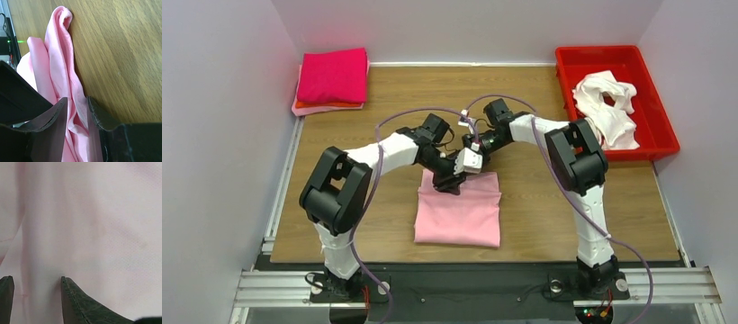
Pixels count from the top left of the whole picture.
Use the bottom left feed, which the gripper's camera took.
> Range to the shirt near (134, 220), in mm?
178 mm or so.
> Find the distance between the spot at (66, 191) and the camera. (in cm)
Roughly 16.2 cm.
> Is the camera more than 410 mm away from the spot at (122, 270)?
No
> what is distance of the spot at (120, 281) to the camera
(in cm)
17.7 cm, roughly.
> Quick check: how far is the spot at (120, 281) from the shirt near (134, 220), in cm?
Roughly 4.8 cm.
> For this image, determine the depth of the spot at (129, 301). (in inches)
Close to 7.0 in.
